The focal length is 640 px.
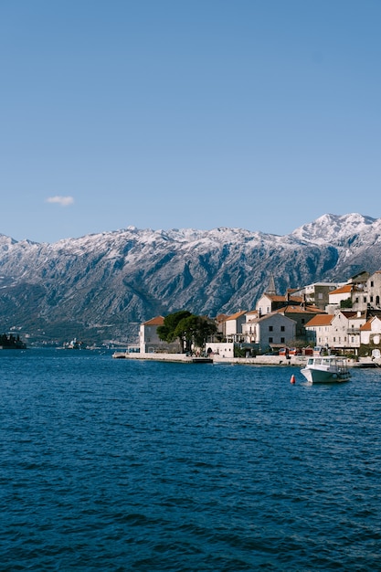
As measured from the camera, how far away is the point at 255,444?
4150 cm

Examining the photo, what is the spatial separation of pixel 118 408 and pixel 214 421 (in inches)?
509

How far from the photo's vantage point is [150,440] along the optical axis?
42.8m

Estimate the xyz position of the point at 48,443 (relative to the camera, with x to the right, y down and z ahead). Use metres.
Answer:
(-9.30, 10.35, 41.94)

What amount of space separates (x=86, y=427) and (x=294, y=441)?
16192mm

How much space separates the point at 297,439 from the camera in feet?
143

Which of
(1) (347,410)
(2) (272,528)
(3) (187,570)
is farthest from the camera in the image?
(1) (347,410)

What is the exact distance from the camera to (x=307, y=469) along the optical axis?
34.7 metres

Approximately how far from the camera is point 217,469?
34.6 m

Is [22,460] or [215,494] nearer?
[215,494]

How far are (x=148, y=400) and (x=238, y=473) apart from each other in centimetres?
3567

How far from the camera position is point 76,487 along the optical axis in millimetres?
31203

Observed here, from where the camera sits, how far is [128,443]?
41.8 meters

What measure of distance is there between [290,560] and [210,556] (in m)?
2.80

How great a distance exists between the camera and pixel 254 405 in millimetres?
62469

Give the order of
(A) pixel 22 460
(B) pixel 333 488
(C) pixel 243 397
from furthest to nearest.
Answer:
(C) pixel 243 397
(A) pixel 22 460
(B) pixel 333 488

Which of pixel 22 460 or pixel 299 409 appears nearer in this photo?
pixel 22 460

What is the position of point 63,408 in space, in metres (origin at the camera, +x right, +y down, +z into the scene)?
(-12.18, 11.79, 61.25)

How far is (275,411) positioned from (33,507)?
33.0 metres

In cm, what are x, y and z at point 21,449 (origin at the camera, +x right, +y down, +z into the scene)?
(-1063, 1026, 4016)

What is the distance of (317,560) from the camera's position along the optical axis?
22.4m

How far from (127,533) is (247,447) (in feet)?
54.7

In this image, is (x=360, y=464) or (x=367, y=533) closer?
(x=367, y=533)
